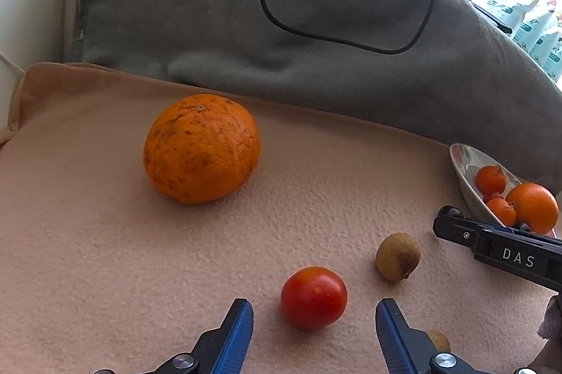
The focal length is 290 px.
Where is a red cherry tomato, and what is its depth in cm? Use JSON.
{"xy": [314, 296], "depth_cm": 12.4}
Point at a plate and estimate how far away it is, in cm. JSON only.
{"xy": [468, 160], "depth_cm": 32.4}
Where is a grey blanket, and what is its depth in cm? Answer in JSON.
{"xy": [169, 5], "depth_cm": 17.7}
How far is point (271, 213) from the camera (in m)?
0.181
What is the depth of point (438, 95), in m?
0.266
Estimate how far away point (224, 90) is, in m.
0.241
